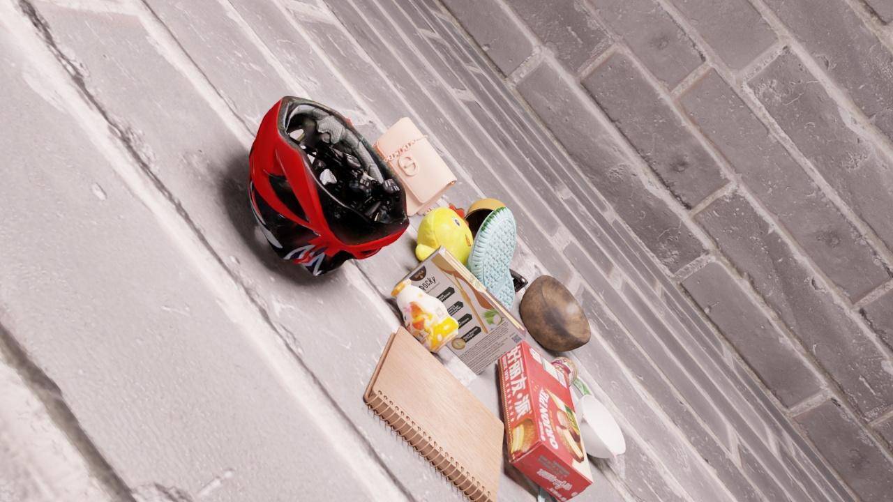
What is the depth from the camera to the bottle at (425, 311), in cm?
91.9
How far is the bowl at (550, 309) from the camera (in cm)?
129.4
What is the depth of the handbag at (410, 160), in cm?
124.1
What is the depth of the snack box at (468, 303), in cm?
96.6
